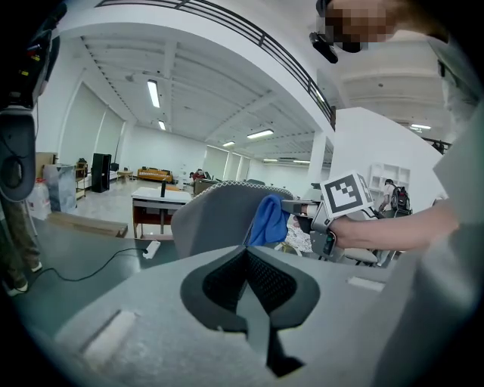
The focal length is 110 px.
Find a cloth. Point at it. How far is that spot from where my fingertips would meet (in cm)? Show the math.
Where the fingertips would meet: at (251, 245), depth: about 11.0 cm
Cloth: at (269, 227), depth: about 30.7 cm
Ahead = object depth - fingertip depth = 30.7 - 11.0 = 19.7 cm
Right of the fingertips: about 6.5 cm
Down from the fingertips: about 4.5 cm
Distance = sqrt(ahead^2 + right^2 + down^2) = sqrt(19.7^2 + 6.5^2 + 4.5^2) = 21.2 cm
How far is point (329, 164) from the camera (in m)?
4.78
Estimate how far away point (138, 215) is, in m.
1.02
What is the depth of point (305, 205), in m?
0.23
